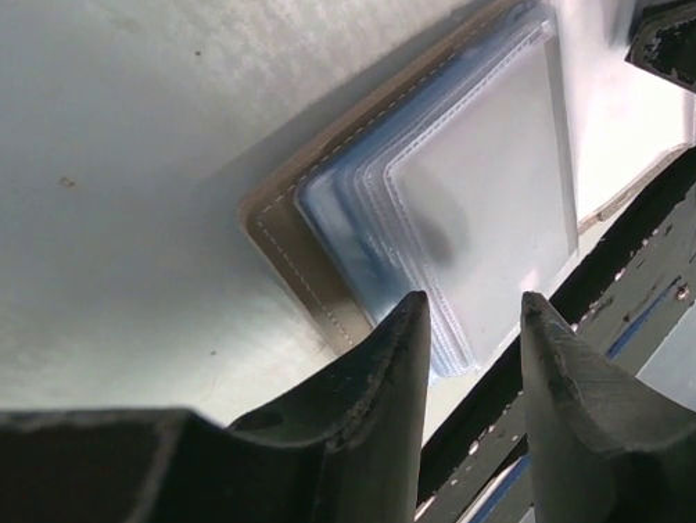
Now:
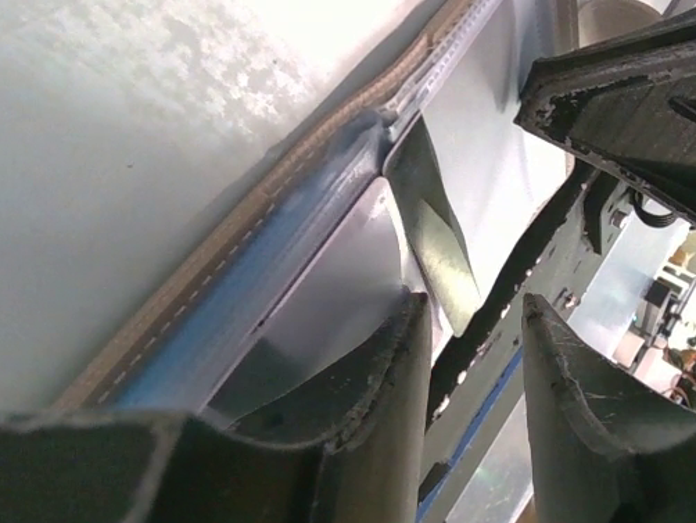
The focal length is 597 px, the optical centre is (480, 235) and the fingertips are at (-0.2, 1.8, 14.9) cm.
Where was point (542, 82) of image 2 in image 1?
[649, 20]
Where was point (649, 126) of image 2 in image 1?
out of view
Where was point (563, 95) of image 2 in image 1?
[668, 28]
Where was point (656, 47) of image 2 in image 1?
out of view
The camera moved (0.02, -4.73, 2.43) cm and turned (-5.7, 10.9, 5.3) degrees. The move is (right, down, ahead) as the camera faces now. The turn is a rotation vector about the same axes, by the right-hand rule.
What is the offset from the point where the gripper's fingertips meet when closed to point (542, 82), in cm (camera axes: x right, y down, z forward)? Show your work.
Same point in image 1: (649, 20)
Lens distortion: small
Without the rotation = (649, 20) rotated by (5.7, -10.9, -5.3) degrees = (513, -51)
Disparity in y = -51 - 82 = -133 px
Pixels from centre = -51 - 235 = -286 px
Depth = (focal length * move down - pixels from centre * move ahead) / disparity = (597 * (-4.73) - (-286) * 2.43) / (-133) = (-2823.81 - (-694.98)) / (-133) = -2128.83 / (-133) = 16.0 cm
Right of the camera = (x - centre x) * depth / focal length = (542 - 480) * 16.0 / 597 = 1.7 cm
Down from the camera = (y - centre y) * depth / focal length = (82 - 235) * 16.0 / 597 = -4.1 cm
From the fingertips = (right, down, depth) - fingertips = (1.7, -4.1, 16.0) - (-0.2, 1.8, 14.9) = (1.9, -5.9, 1.1) cm
Between the fingers? no
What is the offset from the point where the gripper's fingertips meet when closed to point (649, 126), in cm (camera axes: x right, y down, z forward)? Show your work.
Same point in image 1: out of view, so can't triangulate
Estimated depth ≈ 15.0 cm
Right of the camera = (x - centre x) * depth / focal length = (649 - 480) * 15.0 / 597 = 4.2 cm
Down from the camera = (y - centre y) * depth / focal length = (126 - 235) * 15.0 / 597 = -2.7 cm
From the fingertips = (right, down, depth) - fingertips = (4.2, -2.7, 15.0) - (-0.2, 1.8, 14.9) = (4.4, -4.5, 0.1) cm
Between the fingers? no
